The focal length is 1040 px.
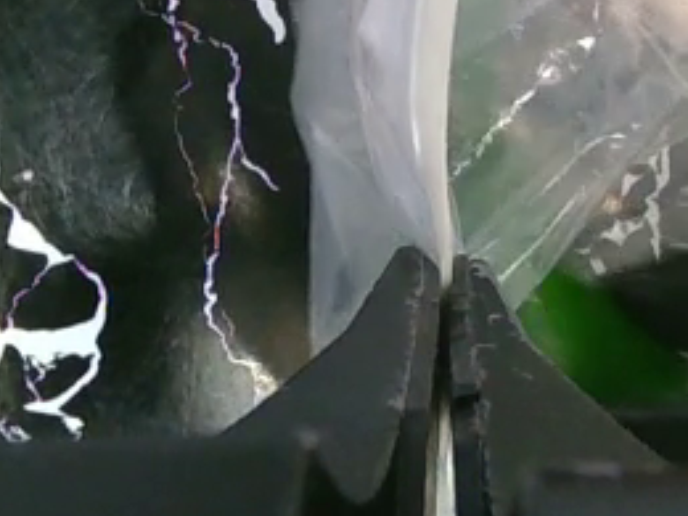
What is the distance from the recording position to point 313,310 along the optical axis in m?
0.228

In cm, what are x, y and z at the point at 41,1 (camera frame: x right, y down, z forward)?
(-5.9, -5.1, 20.7)

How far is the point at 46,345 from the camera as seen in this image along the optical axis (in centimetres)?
21.4

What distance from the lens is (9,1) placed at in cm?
20.5

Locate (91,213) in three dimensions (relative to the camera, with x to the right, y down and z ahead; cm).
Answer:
(-5.0, -1.0, 21.4)

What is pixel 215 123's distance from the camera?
0.219m

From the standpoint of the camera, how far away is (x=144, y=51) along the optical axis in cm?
21.4

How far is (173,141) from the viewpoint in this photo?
21.7 centimetres

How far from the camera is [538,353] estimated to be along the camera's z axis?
0.355ft

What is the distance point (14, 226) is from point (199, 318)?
4.1 centimetres

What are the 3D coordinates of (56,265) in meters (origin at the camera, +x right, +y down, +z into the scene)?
(-0.056, 0.001, 0.213)

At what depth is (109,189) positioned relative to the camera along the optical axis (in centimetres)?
21.5

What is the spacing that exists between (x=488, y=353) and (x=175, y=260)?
12.2 cm

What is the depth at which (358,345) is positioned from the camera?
112 mm
